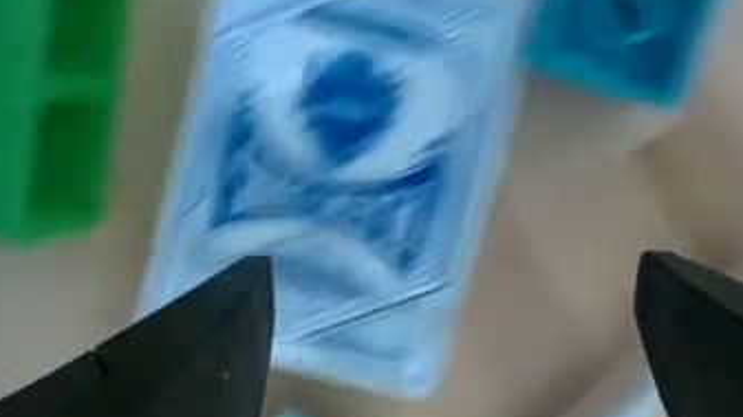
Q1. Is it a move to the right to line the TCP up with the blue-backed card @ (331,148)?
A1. no

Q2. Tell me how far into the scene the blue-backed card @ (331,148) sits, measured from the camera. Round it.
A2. 0.15 m

